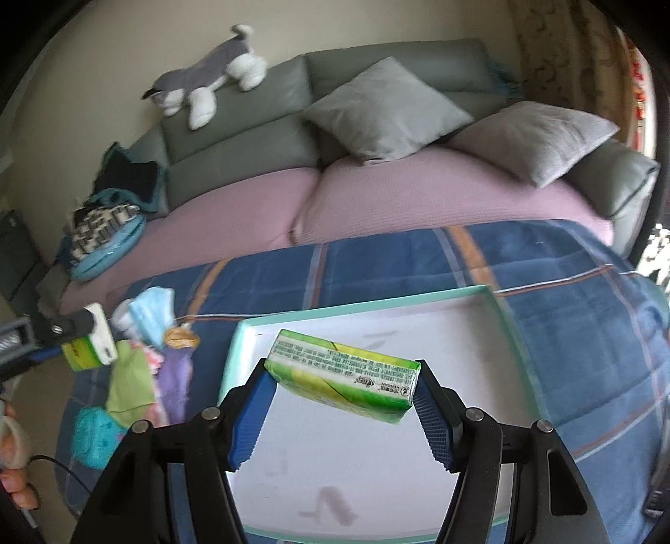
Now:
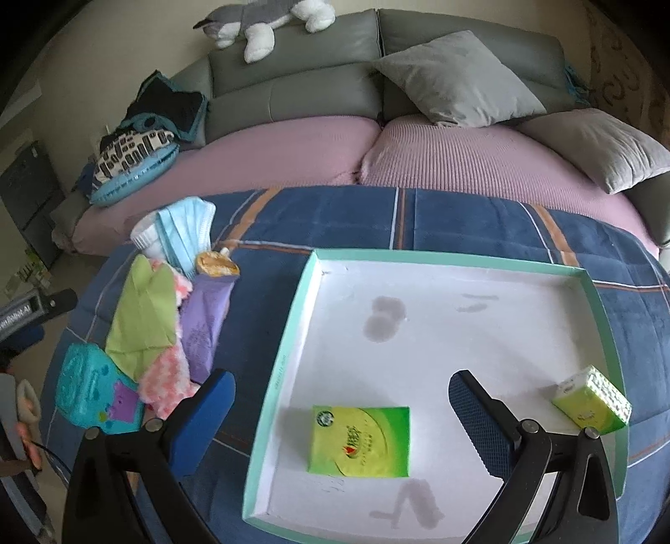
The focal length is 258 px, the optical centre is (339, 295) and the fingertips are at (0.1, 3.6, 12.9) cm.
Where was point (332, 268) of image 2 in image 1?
[262, 331]
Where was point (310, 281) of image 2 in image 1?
[242, 346]
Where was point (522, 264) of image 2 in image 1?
[422, 297]
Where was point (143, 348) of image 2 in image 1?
[134, 407]
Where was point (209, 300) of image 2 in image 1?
[175, 367]
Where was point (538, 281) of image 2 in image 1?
[443, 307]
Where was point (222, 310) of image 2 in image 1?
[185, 374]
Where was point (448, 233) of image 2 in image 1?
[358, 282]
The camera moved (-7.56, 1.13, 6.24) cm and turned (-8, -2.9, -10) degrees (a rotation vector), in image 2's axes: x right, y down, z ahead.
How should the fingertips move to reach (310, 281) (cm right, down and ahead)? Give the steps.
Match in image 1: (242, 346)
Lens distortion: too large to triangulate
Estimated depth ≈ 23.0 cm
Right of the camera = (x - centre x) · depth / focal length = (310 - 339) · 23.0 / 258 = -2.6 cm
Down from the camera = (y - centre y) · depth / focal length = (281 - 295) · 23.0 / 258 = -1.2 cm
Offset = (right, down, depth) - fingertips = (-2.6, -1.2, 23.0) - (0.1, 3.6, 12.9) = (-2.7, -4.8, 10.1) cm
Between the fingers? no
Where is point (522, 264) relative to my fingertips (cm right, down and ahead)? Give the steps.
Match in image 1: (422, 297)
Lens distortion: too large to triangulate
Estimated depth ≈ 19.8 cm
Right of the camera ≈ 17.3 cm
Down from the camera ≈ -2.9 cm
Offset = (right, down, depth) - fingertips = (17.3, -2.9, 19.8) - (0.1, 3.6, 12.9) = (17.2, -6.5, 6.9) cm
Between the fingers? no
